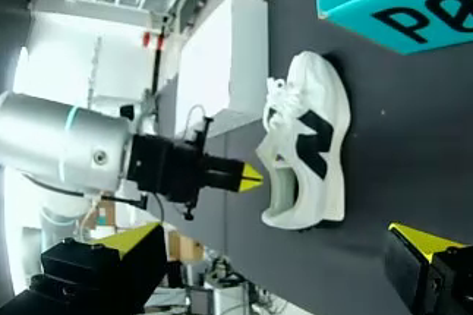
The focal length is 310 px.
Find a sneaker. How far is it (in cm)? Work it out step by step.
Position in the image: (306, 119)
Opposite edges: (297, 229), (308, 51)
Size in the image = √((308 - 297)² + (229 - 51)²) = 178 px
Real size ≈ 28.5 cm
Depth = focal length × real size / size in the image = 310 × 28.5 / 178 = 49.6 cm
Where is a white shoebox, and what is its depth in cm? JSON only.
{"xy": [224, 59], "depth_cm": 66.2}
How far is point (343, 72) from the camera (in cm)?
50.2
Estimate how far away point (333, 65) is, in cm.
52.5
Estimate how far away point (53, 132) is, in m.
0.289
